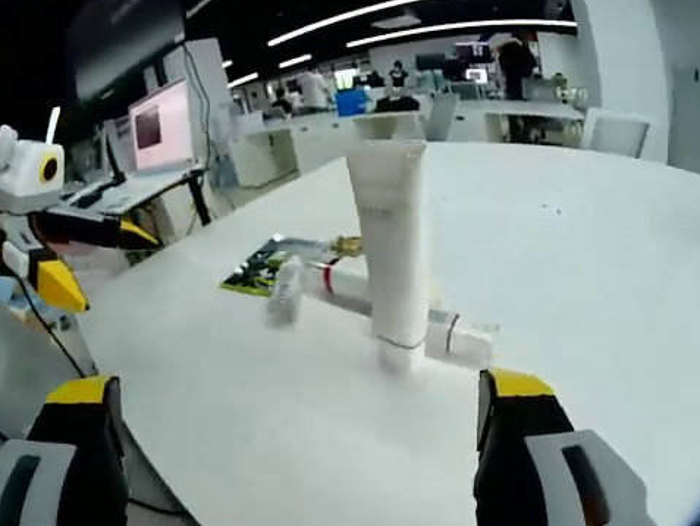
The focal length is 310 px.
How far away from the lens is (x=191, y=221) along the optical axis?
2.01 metres

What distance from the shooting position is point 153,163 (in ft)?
2.47

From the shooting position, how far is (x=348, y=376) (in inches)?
10.41

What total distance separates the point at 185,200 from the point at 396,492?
7.315 ft

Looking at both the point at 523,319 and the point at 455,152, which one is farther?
the point at 455,152

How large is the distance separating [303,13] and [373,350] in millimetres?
5399

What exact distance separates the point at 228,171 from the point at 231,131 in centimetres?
62.2

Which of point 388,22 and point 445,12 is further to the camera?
point 388,22

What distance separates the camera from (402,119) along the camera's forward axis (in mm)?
2644

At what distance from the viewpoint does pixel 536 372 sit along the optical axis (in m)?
0.22

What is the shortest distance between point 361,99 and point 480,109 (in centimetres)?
109.6

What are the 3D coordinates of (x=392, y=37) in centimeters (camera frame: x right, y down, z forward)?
(91.9, -388.6, 439.0)

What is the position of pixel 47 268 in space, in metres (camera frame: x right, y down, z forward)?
(-0.198, 0.008, 0.133)

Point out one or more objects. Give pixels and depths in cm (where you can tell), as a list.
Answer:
- packet (272, 263)
- tube (392, 247): 20.4 cm

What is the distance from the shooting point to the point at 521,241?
404 mm

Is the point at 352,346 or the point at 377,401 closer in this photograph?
the point at 377,401

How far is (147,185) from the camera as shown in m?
0.64

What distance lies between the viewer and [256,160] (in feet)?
12.03
